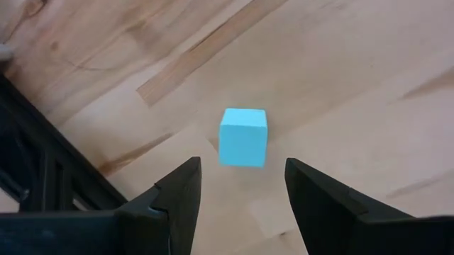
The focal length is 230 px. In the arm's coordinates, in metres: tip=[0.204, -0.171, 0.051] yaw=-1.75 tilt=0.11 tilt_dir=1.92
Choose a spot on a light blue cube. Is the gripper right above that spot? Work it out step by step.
Light blue cube: at (243, 129)
Spot straight below the gripper: (250, 137)
Error right in the picture ≈ -0.005 m
Error up in the picture ≈ 0.004 m
Picture right, in the arm's axes = (cos(yaw), sin(yaw)) = (cos(-1.75), sin(-1.75)) = (-0.178, -0.984)
Picture up, in the arm's axes = (-sin(yaw), cos(yaw)) = (0.984, -0.178)
Move = error right * picture right + error up * picture up = -0.005 * (-0.178, -0.984) + 0.004 * (0.984, -0.178) = (0.005, 0.004) m
New position = tip + move = (0.204, -0.171) + (0.005, 0.004) = (0.209, -0.167) m
Length of the move = sqrt(0.005^2 + 0.004^2) = 0.006 m
Lined up (within 0.02 m)? 0.006 < 0.02, so yes
